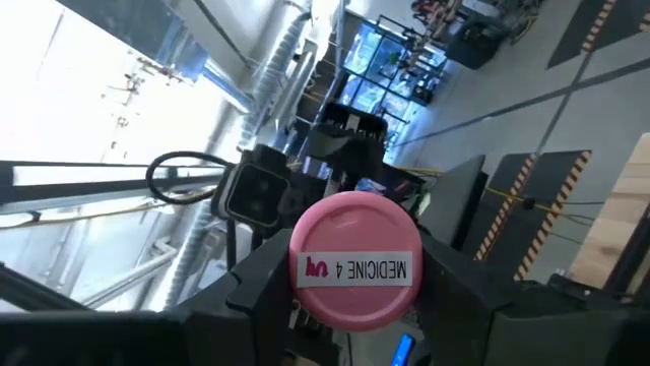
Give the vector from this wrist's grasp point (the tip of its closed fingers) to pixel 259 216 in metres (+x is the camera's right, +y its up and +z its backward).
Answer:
(-0.058, -0.005, -0.139)

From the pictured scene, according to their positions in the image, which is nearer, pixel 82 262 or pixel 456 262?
pixel 456 262

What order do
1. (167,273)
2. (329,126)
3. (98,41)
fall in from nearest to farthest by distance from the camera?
1. (329,126)
2. (98,41)
3. (167,273)

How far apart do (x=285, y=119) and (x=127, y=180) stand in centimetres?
368.0

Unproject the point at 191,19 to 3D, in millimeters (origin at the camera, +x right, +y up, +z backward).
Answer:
(-1178, 1491, -2953)

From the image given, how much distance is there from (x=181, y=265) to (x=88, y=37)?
331.0cm

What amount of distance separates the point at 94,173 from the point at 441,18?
471.5 cm

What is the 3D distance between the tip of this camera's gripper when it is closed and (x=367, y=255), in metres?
0.020

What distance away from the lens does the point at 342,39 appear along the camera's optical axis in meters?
5.314

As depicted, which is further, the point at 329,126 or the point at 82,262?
the point at 82,262

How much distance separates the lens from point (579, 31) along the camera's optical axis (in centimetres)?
273.6

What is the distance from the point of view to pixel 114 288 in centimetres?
339.7

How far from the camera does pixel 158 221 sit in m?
4.045

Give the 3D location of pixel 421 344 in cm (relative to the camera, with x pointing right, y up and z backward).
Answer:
(29.2, -46.4, -95.8)

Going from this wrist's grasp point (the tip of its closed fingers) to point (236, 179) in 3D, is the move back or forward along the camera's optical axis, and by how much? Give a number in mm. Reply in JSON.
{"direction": "forward", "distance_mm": 139}

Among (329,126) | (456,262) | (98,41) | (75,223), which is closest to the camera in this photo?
(456,262)

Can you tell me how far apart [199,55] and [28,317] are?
9.588 feet

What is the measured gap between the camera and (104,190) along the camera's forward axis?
162.2 centimetres

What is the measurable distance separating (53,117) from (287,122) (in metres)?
3.544

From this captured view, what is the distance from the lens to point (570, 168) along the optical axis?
2127mm

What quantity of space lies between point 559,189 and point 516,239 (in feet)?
1.429

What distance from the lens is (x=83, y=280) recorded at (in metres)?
3.074

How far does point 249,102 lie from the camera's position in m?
4.319

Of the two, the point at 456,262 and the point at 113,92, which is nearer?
the point at 456,262

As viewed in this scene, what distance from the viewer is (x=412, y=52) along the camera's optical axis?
17.453ft

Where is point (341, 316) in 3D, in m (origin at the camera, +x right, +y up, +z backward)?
(0.005, -0.034, -0.086)

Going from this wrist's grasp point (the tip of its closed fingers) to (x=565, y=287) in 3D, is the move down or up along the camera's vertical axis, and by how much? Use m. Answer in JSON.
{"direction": "down", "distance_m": 0.187}
